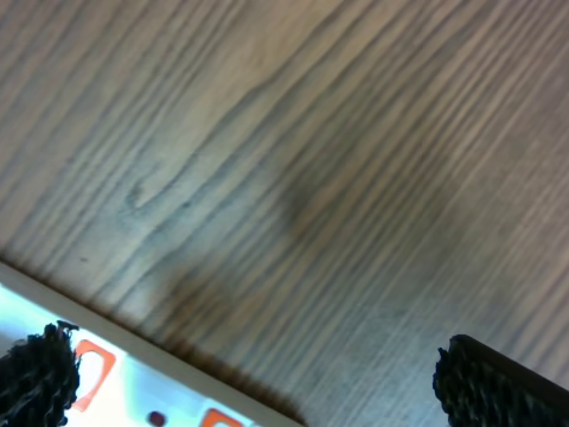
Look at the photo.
Guess how far pixel [68, 267] is from the lens.
0.157 meters
How far from pixel [115, 376] is pixel [467, 45]?
0.193 meters
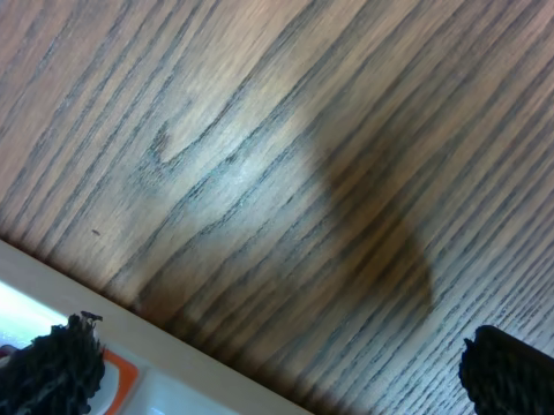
Guess how far pixel [447, 250] is from the lens.
0.110 meters
How far from pixel [447, 250] is pixel [43, 385]?
0.105 meters
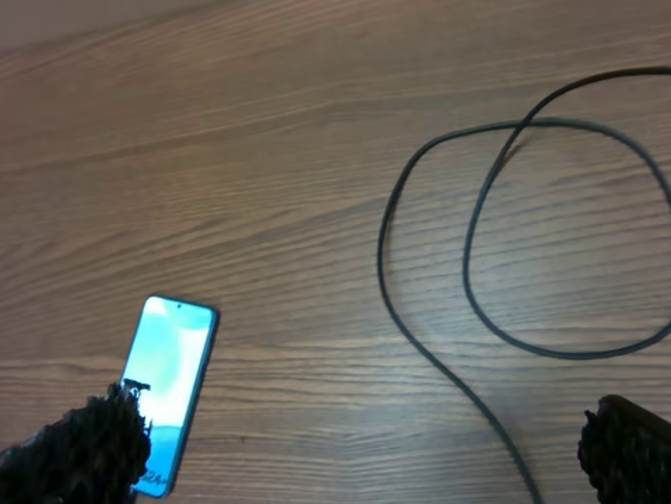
Guess how far pixel [392, 115] is from the lens.
0.410 meters
How far from pixel [578, 315] is pixel [214, 479]?
0.314 meters
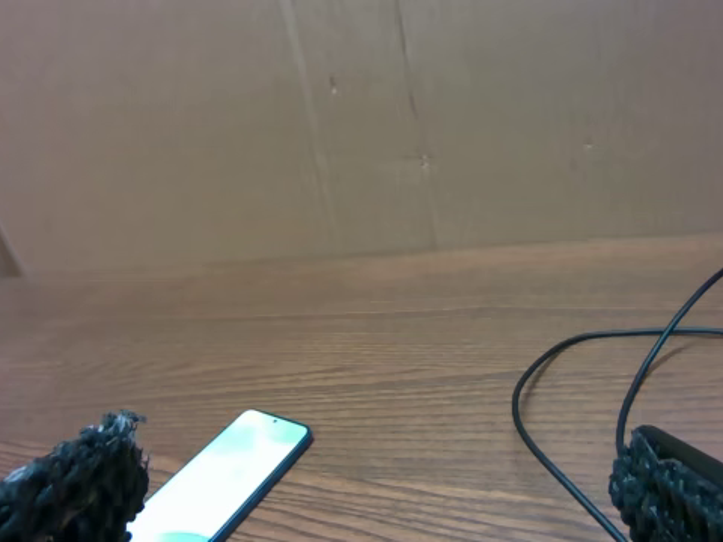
Guess how far pixel [539, 313] is from the lens.
0.457 meters
How far from pixel [434, 441] is pixel [508, 353]?
0.114 meters
